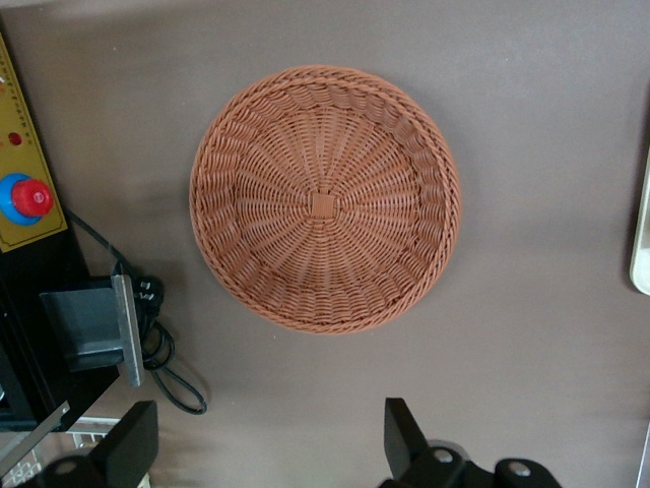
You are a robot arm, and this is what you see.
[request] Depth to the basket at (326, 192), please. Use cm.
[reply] Approximately 45.7 cm.
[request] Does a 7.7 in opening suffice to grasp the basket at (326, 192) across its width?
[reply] no
